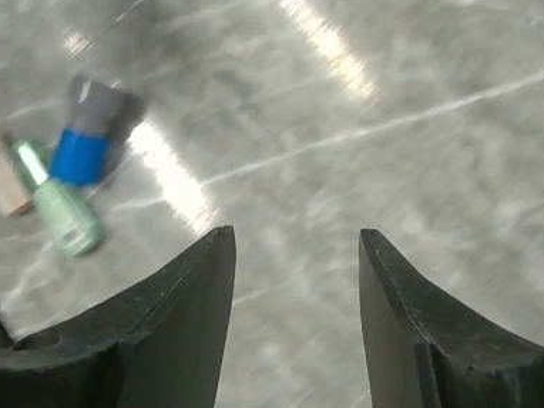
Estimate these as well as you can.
> For this image, determine the depth of the point at <249, 195>. [m] A rough figure will do. Number only.
0.35
> For this image, determine the depth of the point at <245, 221>. [m] A rough figure will do. Number only.
0.35
> For this image, determine the depth of the point at <44, 113>. [m] A rough figure will do. Number only.
0.38
> For this image, determine the depth of the point at <57, 360>. [m] A rough figure will do. Number only.
0.07
> For this image, determine the depth of the point at <74, 176>. [m] A rough figure will do. Number only.
0.35
> For this image, determine the depth of the point at <265, 84>. [m] A rough figure will do. Number only.
0.35
